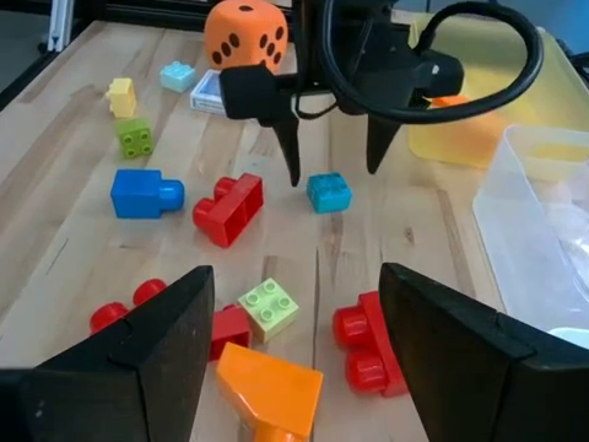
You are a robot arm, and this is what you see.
Input: Printing this photo line by line beginning at the top, would the red block at pixel (227, 206) start printing later than the orange block at pixel (270, 388)?
Output: no
Input: Which of the lime block at pixel (268, 306) or the red block at pixel (227, 206) survives longer if the picture is cropped upward from its bottom?
Output: the red block
